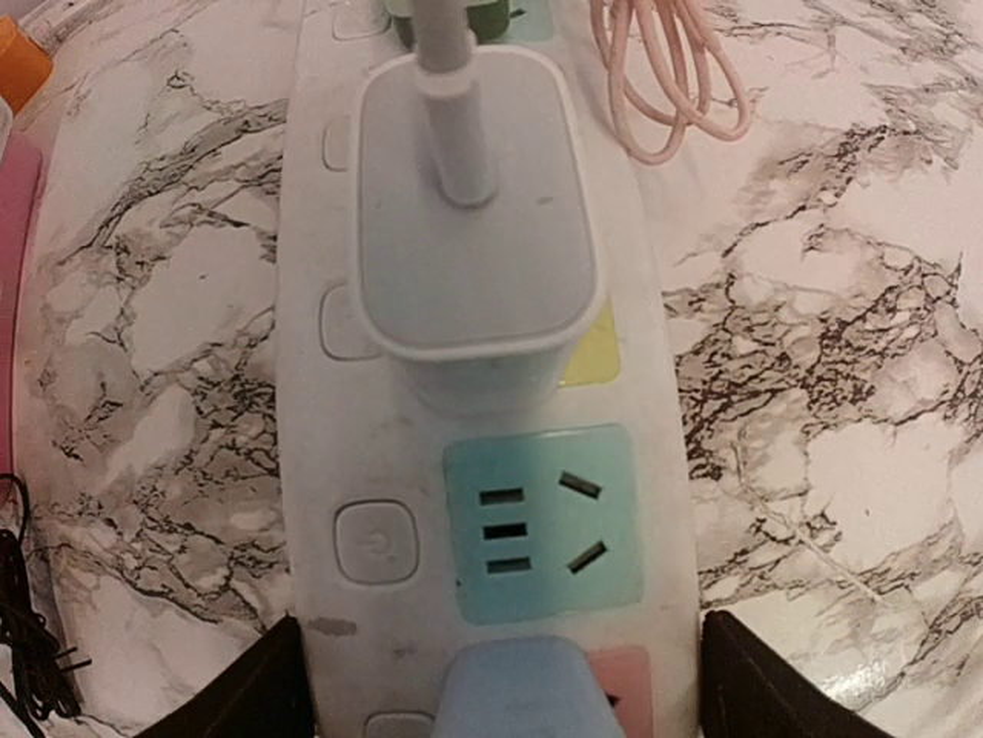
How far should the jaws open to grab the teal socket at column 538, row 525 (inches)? 1.3 in
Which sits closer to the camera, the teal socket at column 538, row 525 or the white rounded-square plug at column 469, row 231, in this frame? the white rounded-square plug
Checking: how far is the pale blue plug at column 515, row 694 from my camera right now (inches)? 2.6 in
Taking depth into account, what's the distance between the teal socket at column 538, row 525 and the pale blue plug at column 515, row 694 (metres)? 0.032 m
